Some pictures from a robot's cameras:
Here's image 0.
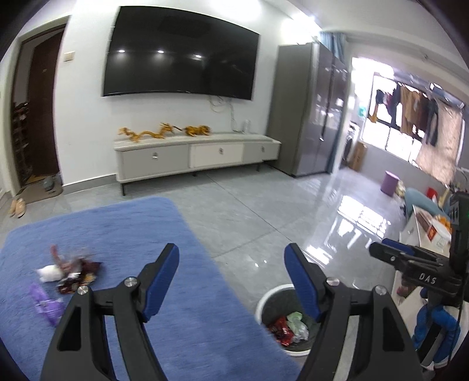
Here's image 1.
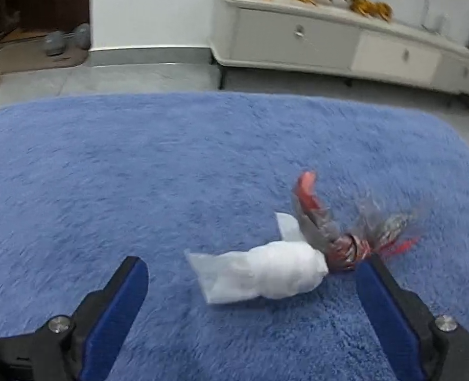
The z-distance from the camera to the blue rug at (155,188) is 0.22 m.
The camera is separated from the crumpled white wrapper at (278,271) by 0.15 m.
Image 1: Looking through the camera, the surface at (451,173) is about 0.28 m away.
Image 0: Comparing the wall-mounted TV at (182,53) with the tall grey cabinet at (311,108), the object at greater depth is the tall grey cabinet.
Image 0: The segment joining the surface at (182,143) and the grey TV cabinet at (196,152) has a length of 0.17 m.
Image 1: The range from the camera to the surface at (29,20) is 1.85 m.
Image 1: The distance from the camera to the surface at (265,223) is 0.21 m.
